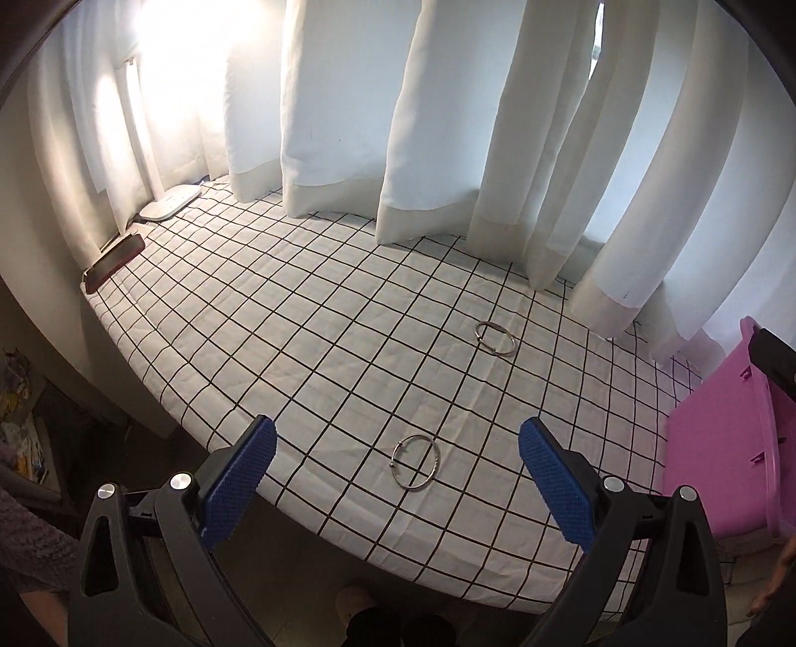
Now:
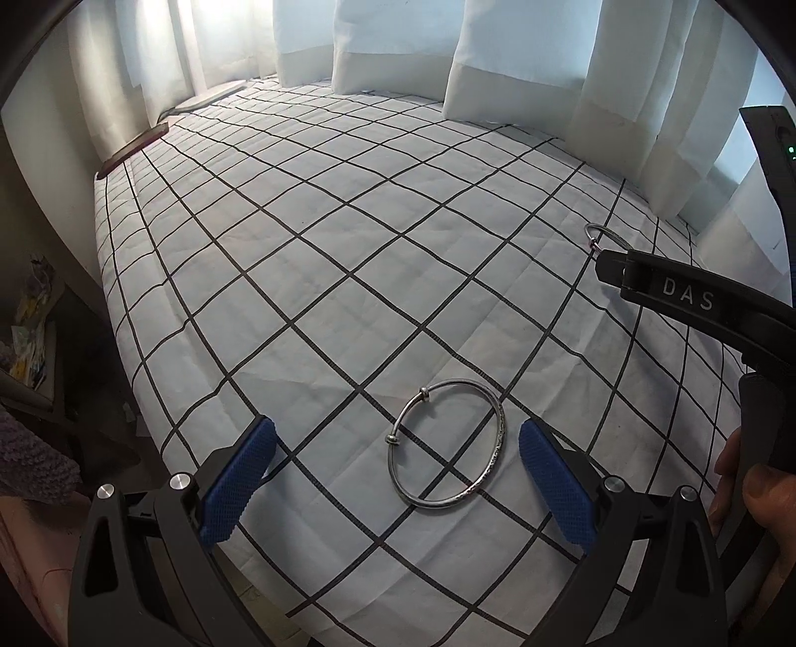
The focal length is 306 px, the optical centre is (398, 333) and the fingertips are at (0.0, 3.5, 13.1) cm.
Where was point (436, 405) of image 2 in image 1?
[406, 446]
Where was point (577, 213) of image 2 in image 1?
[470, 316]
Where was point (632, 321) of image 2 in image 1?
[503, 382]
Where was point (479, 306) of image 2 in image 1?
[416, 397]
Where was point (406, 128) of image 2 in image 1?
[352, 263]
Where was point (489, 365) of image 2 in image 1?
[425, 425]
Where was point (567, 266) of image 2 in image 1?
[462, 361]
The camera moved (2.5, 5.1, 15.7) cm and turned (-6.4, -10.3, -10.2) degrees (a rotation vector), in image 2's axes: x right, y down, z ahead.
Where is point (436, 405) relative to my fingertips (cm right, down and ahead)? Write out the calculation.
Same point in image 1: (406, 446)
Lens distortion: too large to triangulate
Estimated depth: about 11.8 cm
Right of the camera = (x - centre x) * depth / focal length = (436 - 398) * 11.8 / 306 = 1.5 cm
Down from the camera = (y - centre y) * depth / focal length = (405 - 333) * 11.8 / 306 = 2.8 cm
Offset = (right, down, depth) - fingertips = (1.5, 2.8, 11.8) - (0.0, 3.5, 13.1) = (1.5, -0.7, -1.3) cm
Between the fingers? yes
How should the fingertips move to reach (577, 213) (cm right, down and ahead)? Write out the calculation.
Same point in image 1: (470, 316)
Lens distortion: too large to triangulate
Estimated depth: about 18.6 cm
Right of the camera: about 13.3 cm
Down from the camera: about -8.9 cm
Offset = (right, down, depth) - fingertips = (13.3, -8.9, 18.6) - (0.0, 3.5, 13.1) = (13.3, -12.4, 5.5) cm
Between the fingers? no
